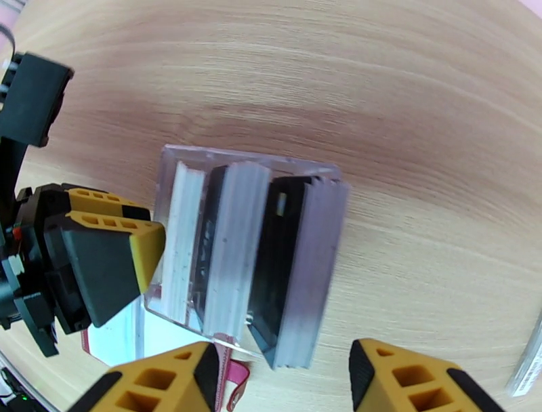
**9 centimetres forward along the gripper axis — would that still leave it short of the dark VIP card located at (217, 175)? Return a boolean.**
false

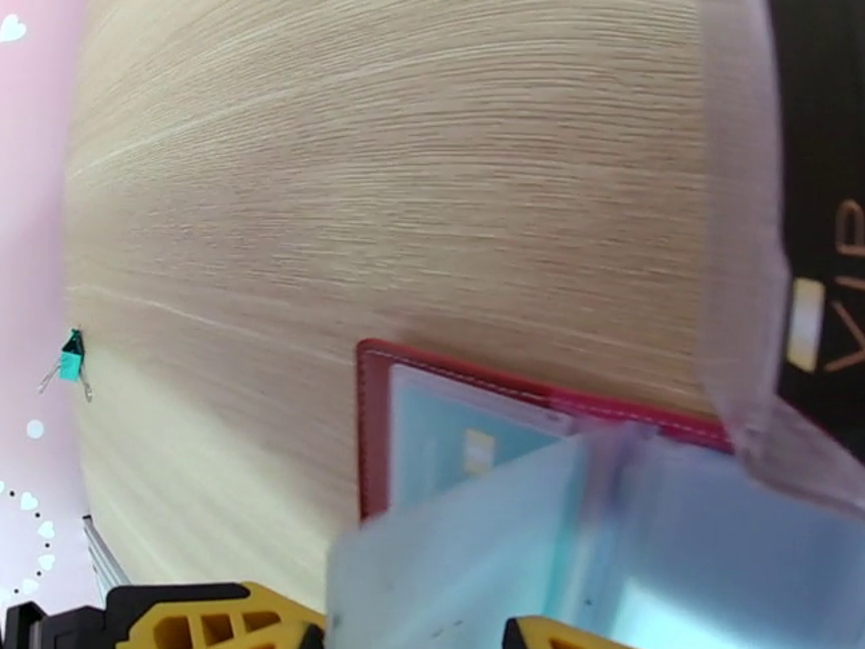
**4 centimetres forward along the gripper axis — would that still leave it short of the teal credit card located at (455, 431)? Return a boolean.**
true

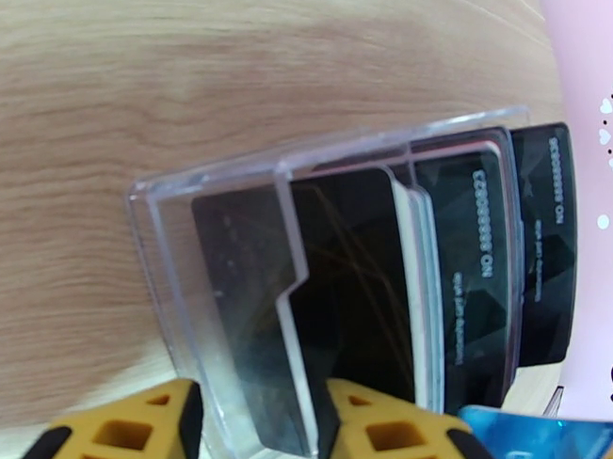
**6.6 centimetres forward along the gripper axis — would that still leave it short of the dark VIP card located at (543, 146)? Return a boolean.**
false

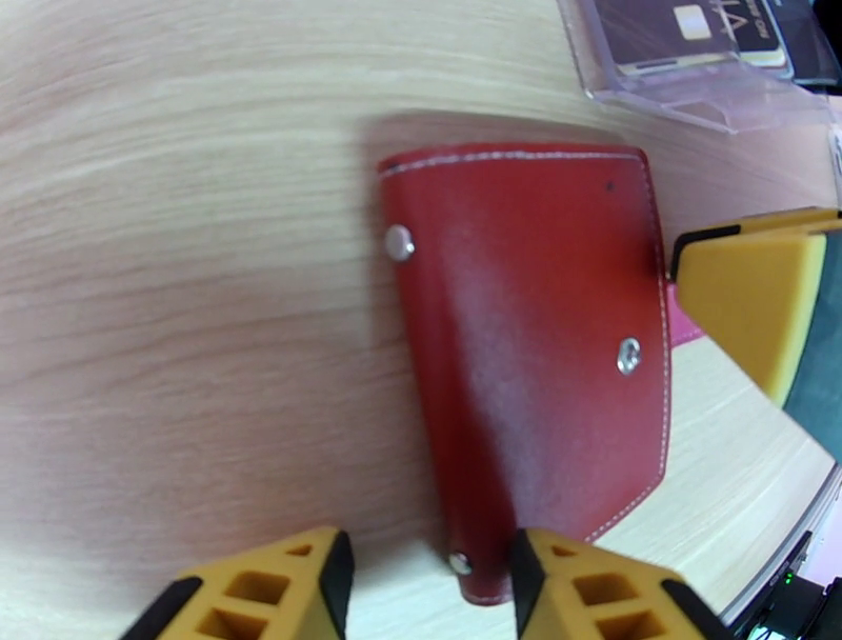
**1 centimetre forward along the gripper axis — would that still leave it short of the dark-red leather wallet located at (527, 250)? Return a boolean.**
true

